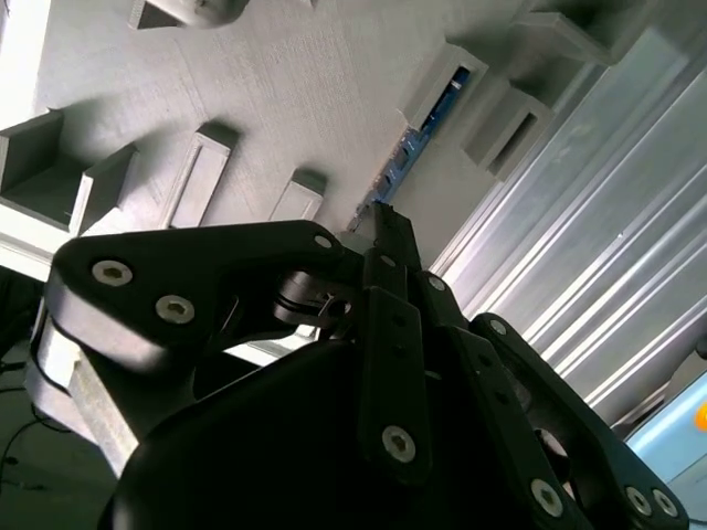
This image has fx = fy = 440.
Relative to pixel [145, 34], pixel [698, 313] is further back by 9 cm.
From the camera, pixel [243, 260] is more distant than pixel [234, 457] by 4 cm.
The direct distance between pixel [298, 139] and pixel [423, 241] works out to 8 cm.
The camera depth at pixel [298, 139] is 21 cm.
Pixel [474, 117] sits 20 cm from the camera.
